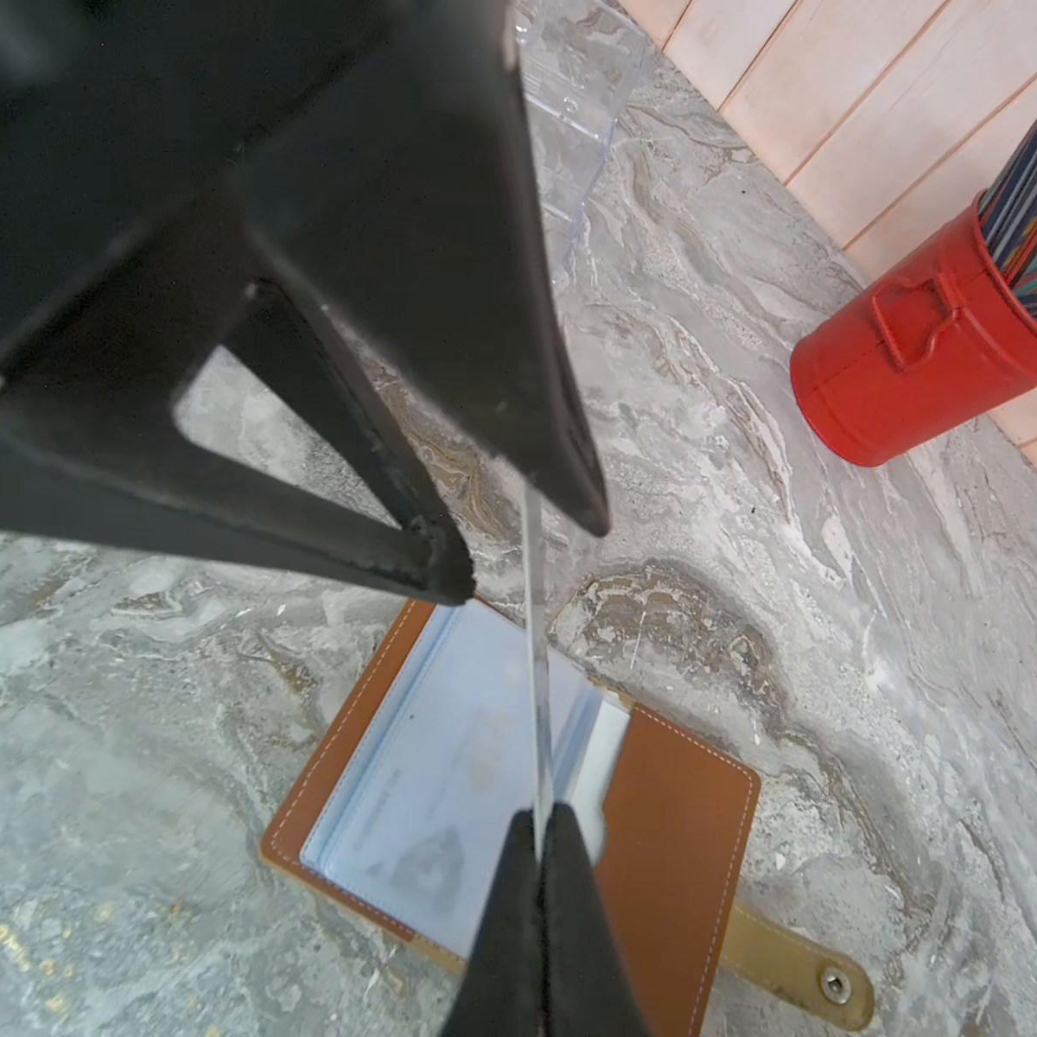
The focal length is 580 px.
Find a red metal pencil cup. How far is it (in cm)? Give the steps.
Location: (932, 347)
Endpoints: (870, 286), (975, 415)
Apparent size = √((975 − 870)² + (415 − 286)²) = 166 px
Physical size ≈ 8.5 cm
Distance = focal length × physical size / apparent size = 580 × 8.5 / 166 = 29.7 cm
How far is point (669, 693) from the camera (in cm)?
25.9
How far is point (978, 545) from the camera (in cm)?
38.7
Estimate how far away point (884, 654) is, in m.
0.318
